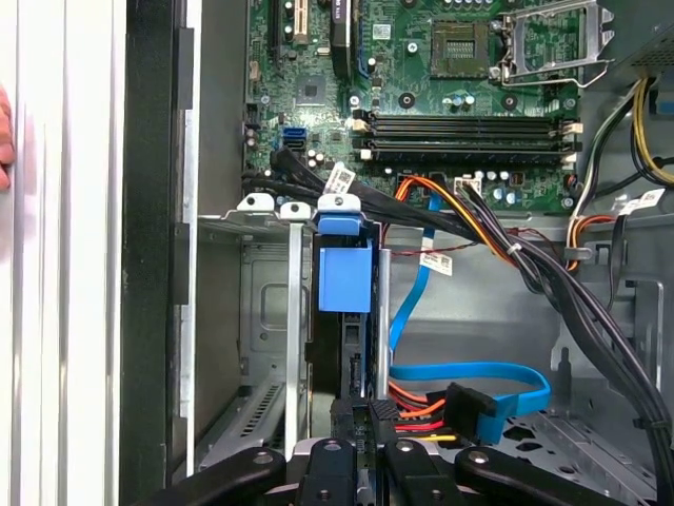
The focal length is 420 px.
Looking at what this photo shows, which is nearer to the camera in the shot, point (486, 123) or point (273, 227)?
point (273, 227)

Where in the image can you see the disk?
(344, 317)

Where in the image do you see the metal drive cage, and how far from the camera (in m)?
(264, 317), 0.324 m

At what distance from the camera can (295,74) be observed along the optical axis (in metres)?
0.312

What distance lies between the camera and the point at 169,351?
0.159 meters

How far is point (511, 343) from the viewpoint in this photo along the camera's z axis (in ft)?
1.061

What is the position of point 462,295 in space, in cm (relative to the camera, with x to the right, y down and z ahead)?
(10.0, 3.0, 32.5)

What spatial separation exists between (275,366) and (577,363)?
21.0cm

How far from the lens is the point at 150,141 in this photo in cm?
15.7

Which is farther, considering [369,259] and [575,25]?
[575,25]

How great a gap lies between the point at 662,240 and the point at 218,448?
25.3 centimetres

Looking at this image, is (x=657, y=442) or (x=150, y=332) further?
(x=657, y=442)

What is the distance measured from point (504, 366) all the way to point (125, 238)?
177mm

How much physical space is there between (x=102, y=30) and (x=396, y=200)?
11.40 inches

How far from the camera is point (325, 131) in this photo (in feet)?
1.018

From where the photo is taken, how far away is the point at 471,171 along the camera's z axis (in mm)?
300

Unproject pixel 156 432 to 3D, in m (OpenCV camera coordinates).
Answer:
(-0.068, 0.067, 0.158)

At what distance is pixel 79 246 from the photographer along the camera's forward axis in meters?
0.340

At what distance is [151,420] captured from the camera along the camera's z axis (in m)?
0.158
